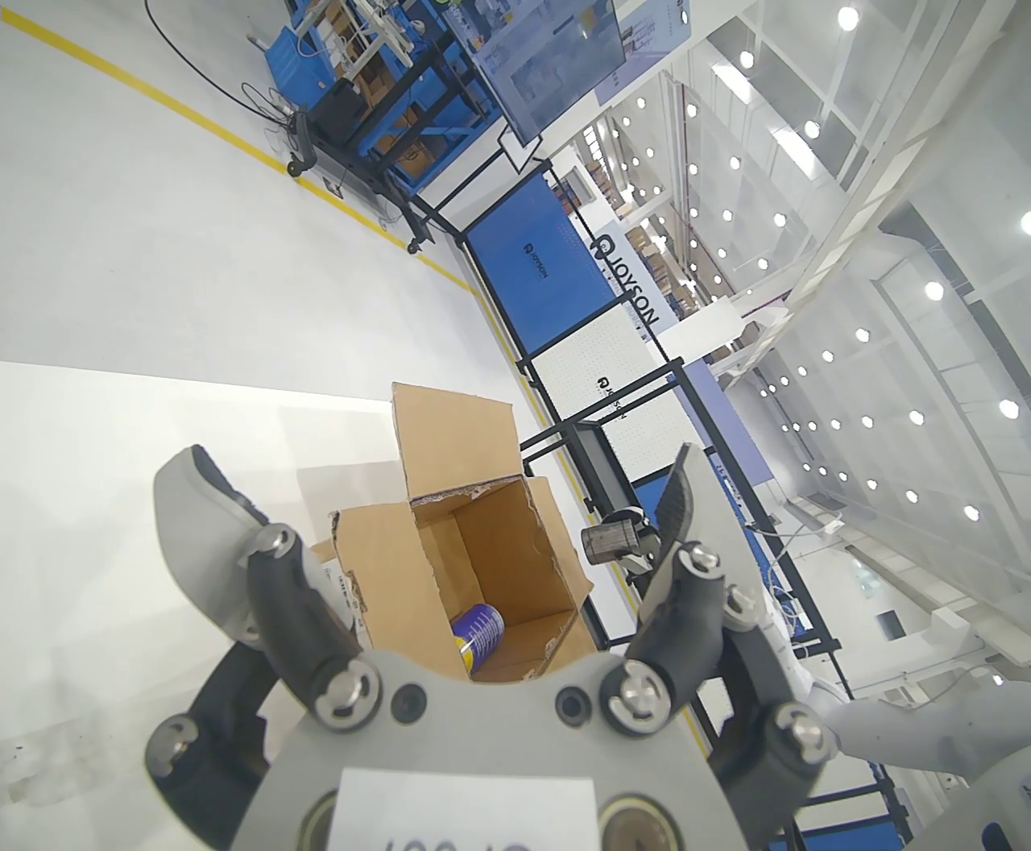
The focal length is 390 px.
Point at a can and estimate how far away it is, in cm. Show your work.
Position in the image: (478, 630)
Edge pixels: (464, 613), (490, 652)
Span in pixels = √((490 − 464)² + (652 − 613)²) = 47 px
Physical span ≈ 6.1 cm
Distance from the camera = focal length × physical span / span in pixels = 390 × 6.1 / 47 = 50.6 cm
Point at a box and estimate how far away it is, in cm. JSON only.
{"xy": [478, 530], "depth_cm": 67.4}
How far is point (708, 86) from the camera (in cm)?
372.3
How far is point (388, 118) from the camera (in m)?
2.434
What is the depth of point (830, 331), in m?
4.595
